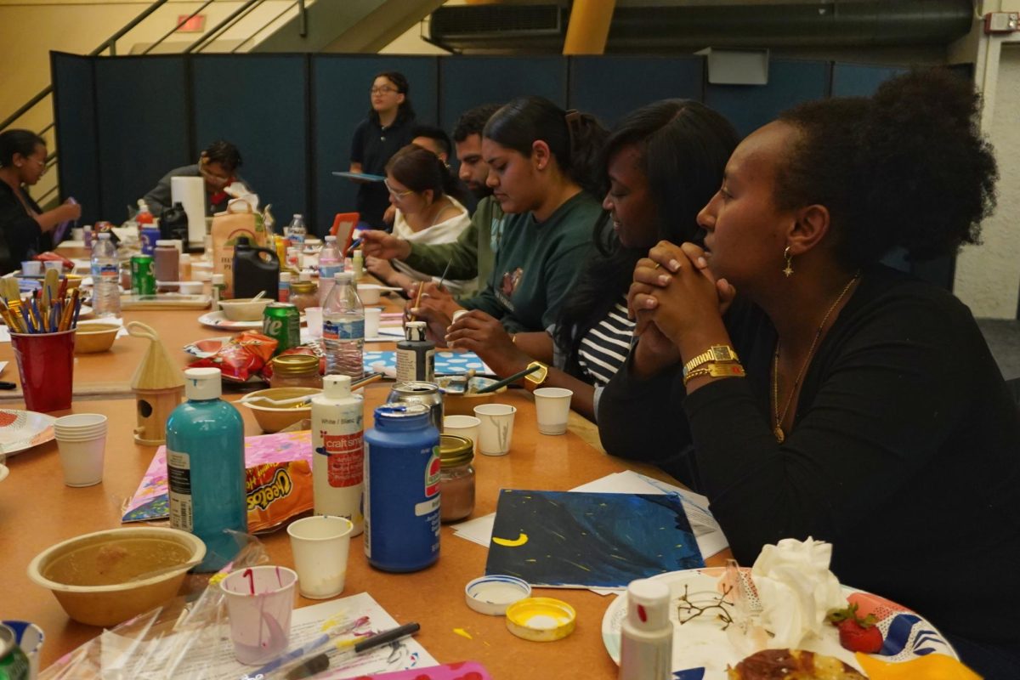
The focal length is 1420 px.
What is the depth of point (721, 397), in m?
1.479
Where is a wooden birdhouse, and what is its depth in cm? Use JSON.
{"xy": [154, 388], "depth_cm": 165.3}
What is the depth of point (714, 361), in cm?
151.8
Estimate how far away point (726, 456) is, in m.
1.439
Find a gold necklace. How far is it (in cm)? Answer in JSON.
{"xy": [802, 366], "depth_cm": 161.9}
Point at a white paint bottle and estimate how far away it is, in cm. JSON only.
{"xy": [338, 450], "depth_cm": 136.3}
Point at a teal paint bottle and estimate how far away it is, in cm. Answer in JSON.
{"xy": [207, 468], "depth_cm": 131.9}
